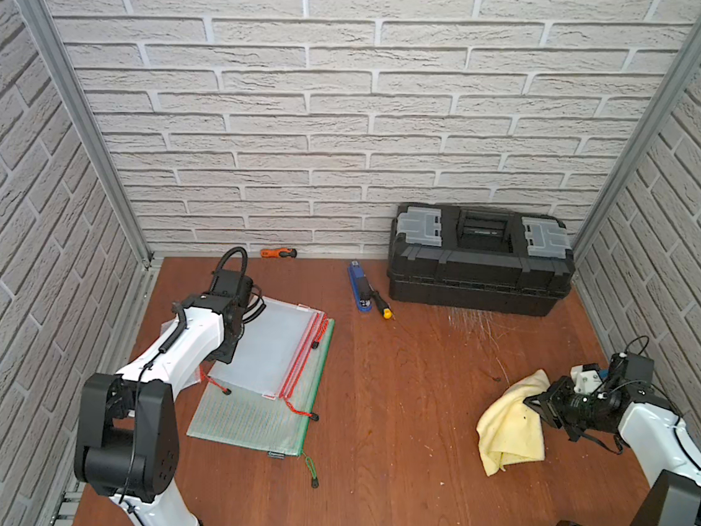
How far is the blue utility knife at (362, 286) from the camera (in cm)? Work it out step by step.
True size: about 14.4 cm
Endpoints: (354, 260), (369, 313)
Apparent size = sqrt((369 - 354)^2 + (313 - 260)^2) = 55 px
Focal length: about 450 px
Distance from the camera = focal length * true size / apparent size = 450 * 14.4 / 55 = 117.8 cm
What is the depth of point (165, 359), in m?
0.540
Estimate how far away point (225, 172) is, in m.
1.069
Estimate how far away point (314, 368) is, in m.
1.009
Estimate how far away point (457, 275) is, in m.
1.019
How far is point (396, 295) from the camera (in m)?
1.119
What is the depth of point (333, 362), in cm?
102.5
